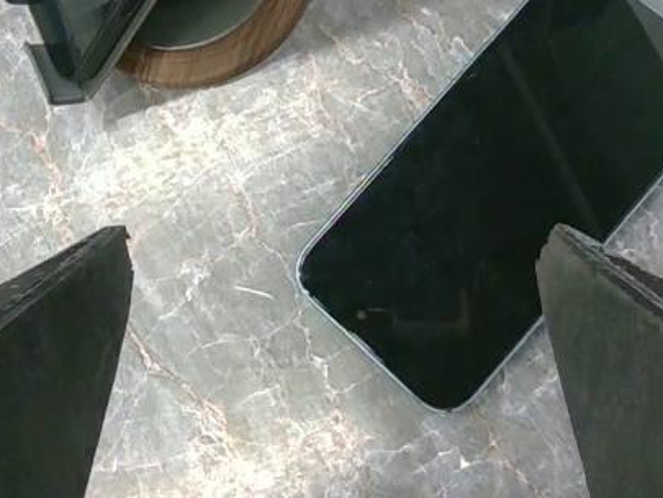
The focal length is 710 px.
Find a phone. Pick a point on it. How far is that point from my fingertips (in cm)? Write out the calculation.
Where the fingertips would meet: pixel (334, 239), depth: about 15.0 cm
Phone: pixel (560, 125), depth: about 23.0 cm
Forward = object depth - fingertip depth = 23.0 - 15.0 = 8.0 cm
Right of the fingertips: about 7.3 cm
Down from the fingertips: about -2.8 cm
Total distance = sqrt(forward^2 + right^2 + down^2) = sqrt(8.0^2 + 7.3^2 + (-2.8)^2) = 11.2 cm
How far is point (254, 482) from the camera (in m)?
0.23
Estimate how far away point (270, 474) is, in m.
0.23
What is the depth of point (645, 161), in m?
0.23
